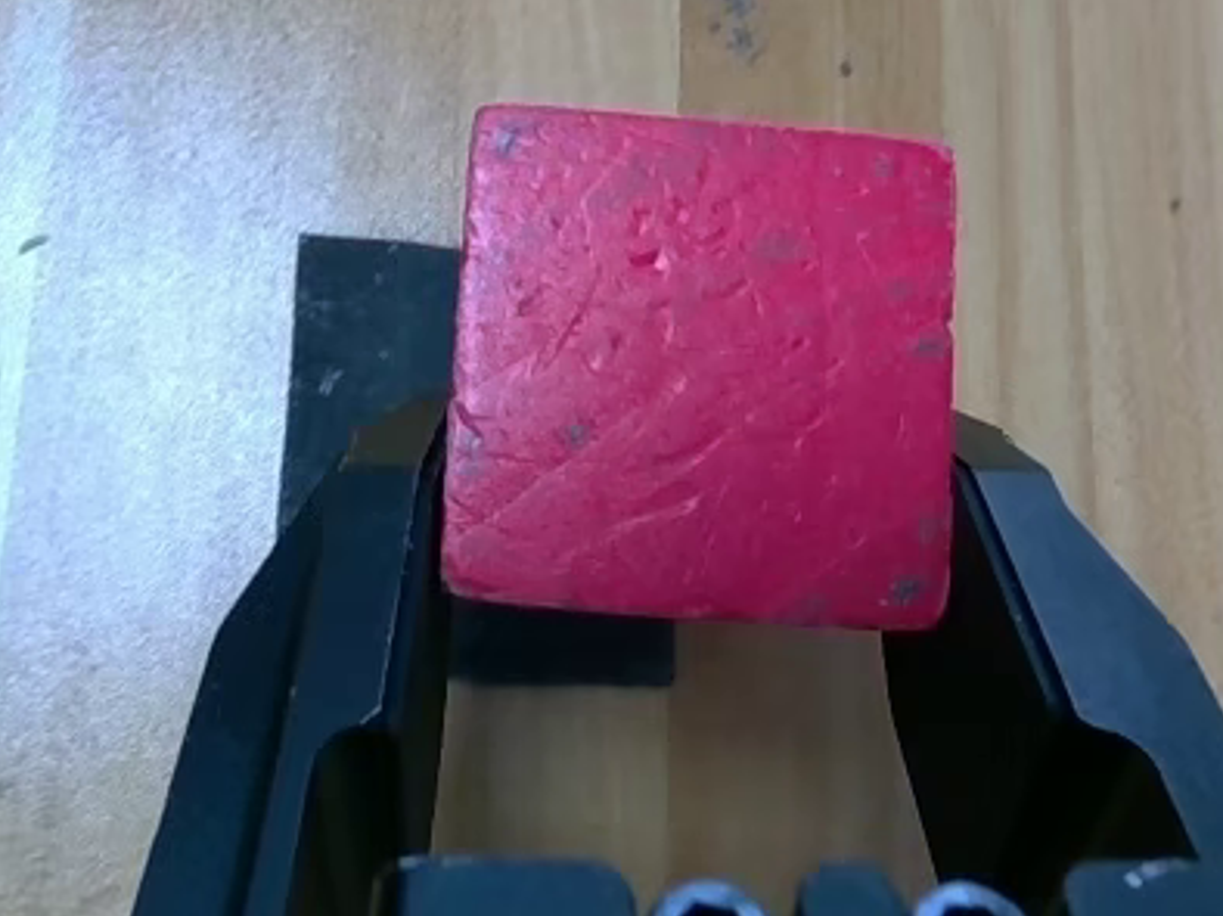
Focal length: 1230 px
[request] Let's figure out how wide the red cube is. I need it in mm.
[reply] approximately 41mm
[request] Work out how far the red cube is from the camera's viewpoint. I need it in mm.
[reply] approximately 100mm
